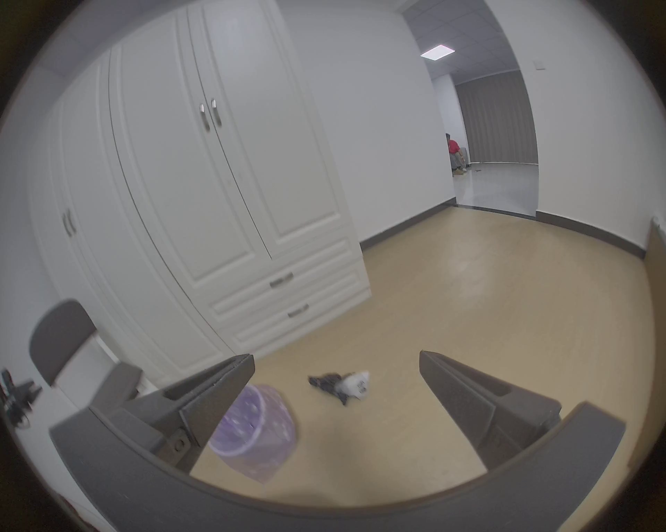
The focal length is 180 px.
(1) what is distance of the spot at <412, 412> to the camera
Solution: 445 mm
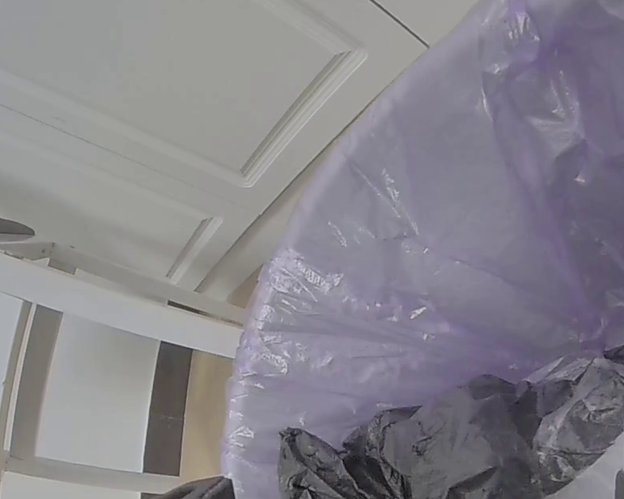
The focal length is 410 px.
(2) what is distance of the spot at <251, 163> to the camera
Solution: 638 mm
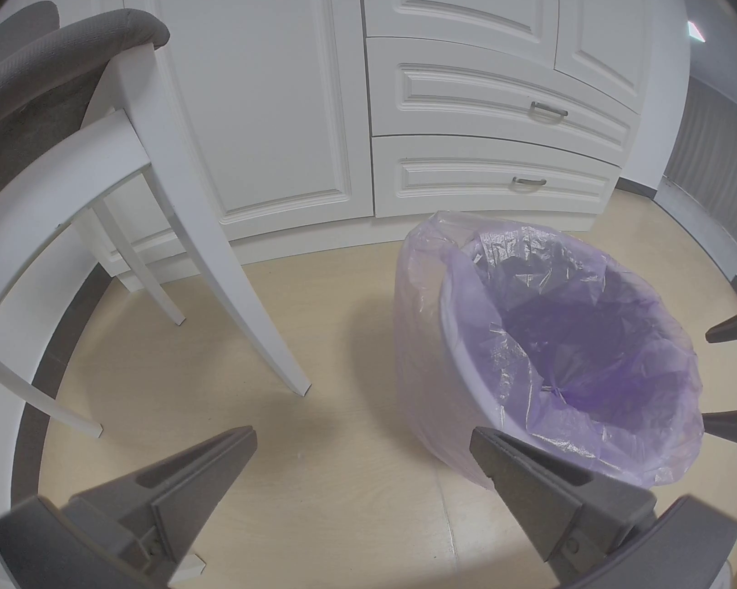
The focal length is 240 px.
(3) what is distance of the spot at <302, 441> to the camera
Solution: 296 mm
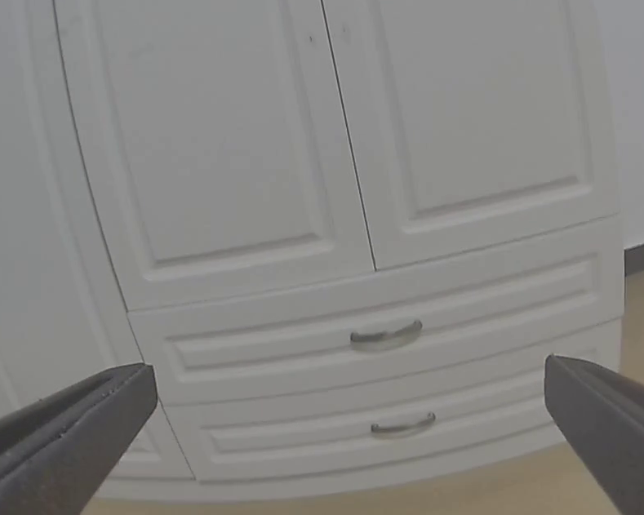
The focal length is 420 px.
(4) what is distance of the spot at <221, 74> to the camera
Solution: 530 mm
